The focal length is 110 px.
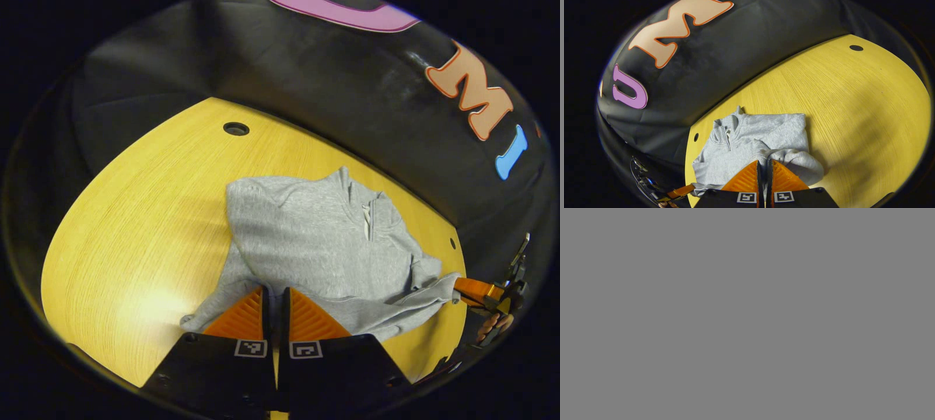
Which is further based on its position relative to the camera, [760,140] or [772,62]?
[772,62]

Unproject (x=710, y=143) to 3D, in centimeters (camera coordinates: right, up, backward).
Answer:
(-14.7, -15.7, -35.9)

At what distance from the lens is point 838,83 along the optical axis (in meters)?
0.223

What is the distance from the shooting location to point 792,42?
0.324 metres

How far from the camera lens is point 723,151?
1.021 feet

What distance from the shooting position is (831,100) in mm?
214

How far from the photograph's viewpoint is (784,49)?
0.346 meters

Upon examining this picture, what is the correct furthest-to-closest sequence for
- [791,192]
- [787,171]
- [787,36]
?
[787,36] → [787,171] → [791,192]

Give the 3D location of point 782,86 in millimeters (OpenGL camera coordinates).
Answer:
(108, 65, -351)

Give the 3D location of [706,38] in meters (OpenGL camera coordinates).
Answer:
(-0.151, 0.253, -0.292)

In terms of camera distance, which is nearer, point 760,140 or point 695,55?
point 760,140

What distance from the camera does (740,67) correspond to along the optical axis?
0.393 metres

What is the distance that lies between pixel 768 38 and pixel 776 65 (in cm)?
15.9

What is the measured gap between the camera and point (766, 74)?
0.449 metres

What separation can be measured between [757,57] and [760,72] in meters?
0.096

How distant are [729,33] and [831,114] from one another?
0.395 m

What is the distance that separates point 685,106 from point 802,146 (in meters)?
0.519

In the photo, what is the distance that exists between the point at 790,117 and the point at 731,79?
0.290m

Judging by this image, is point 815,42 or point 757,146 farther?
point 815,42

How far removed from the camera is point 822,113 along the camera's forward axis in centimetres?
21.2

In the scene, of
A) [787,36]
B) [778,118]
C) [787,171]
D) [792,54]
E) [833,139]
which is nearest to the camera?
[787,171]

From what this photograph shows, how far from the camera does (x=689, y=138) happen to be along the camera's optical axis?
589 mm

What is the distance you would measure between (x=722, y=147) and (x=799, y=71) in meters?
0.384
